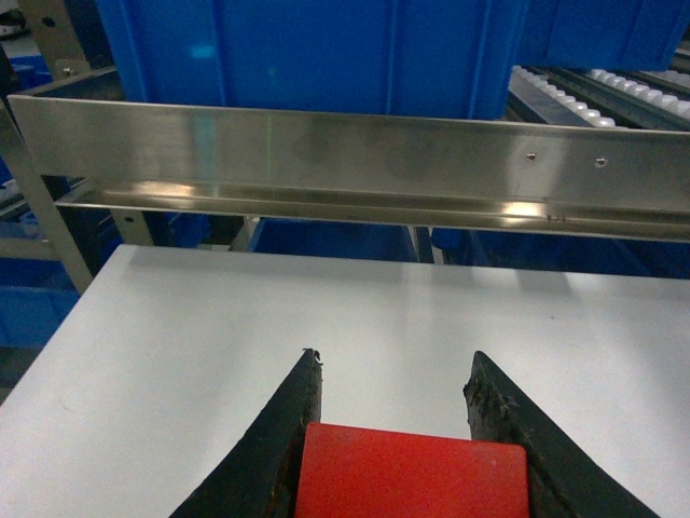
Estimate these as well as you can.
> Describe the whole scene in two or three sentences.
A gripper with two dark fingers is over a plain white surface, with a red object between the fingers at the bottom of the view. Behind the surface is a shiny frame with blue containers above and below it. Rows of small white rollers can be seen at the upper right.
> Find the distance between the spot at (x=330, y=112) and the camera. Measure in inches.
13.6 in
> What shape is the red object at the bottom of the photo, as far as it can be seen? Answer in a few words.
Boxy, with straight sides
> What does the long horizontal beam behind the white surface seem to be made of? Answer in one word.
Metal
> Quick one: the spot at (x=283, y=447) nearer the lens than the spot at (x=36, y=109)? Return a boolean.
true
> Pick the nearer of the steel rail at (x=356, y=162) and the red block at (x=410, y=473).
the red block
